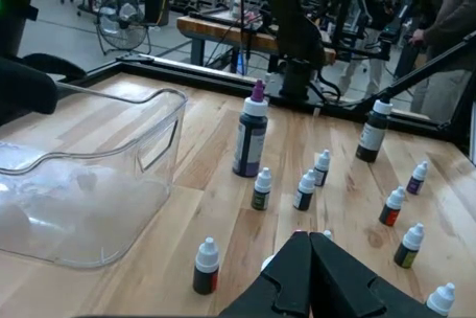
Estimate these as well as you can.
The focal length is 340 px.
**When shrinking the frame from the left edge only, which survives the crop longest, the small bottle located at [408, 249] or the white cap located at [209, 251]?**
the small bottle

**In a horizontally flipped copy of this photo, is the small bottle located at [408, 249] to the left or right of the white cap located at [209, 251]?**
left

